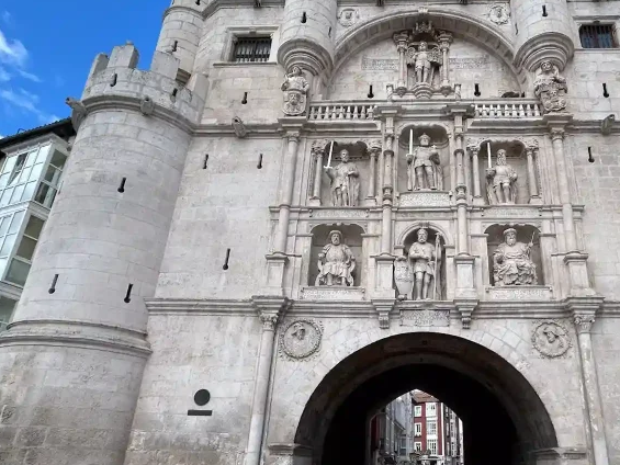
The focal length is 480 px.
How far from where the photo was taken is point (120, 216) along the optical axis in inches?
594

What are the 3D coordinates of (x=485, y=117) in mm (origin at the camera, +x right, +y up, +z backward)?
(5951, 3814, -15667)

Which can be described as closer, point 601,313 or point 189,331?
point 601,313

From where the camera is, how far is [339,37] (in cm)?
1991

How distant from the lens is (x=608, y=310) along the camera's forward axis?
11.6 m

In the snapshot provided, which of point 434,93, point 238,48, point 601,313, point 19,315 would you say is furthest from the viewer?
point 238,48

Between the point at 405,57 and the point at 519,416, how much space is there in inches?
563

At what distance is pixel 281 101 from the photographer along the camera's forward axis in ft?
60.0

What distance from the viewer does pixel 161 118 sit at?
1700 cm

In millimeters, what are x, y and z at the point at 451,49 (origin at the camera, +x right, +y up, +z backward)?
(5922, 7372, -19688)

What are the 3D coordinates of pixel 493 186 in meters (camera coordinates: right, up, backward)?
(5.91, 1.46, -14.67)

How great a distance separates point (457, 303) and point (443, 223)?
2846 mm

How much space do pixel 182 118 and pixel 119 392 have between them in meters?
8.88

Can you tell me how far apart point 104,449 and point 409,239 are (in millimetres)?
9701

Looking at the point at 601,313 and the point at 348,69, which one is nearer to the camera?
the point at 601,313

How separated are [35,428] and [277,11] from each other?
17374 millimetres

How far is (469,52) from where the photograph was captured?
19.4 meters

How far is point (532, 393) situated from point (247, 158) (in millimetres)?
11550

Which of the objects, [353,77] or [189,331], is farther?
[353,77]

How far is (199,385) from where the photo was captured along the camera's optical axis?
42.7 ft

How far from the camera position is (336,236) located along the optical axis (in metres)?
14.6

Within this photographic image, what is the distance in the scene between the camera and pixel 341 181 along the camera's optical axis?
51.6ft

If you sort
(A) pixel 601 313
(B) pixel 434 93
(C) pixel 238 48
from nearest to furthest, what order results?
(A) pixel 601 313
(B) pixel 434 93
(C) pixel 238 48
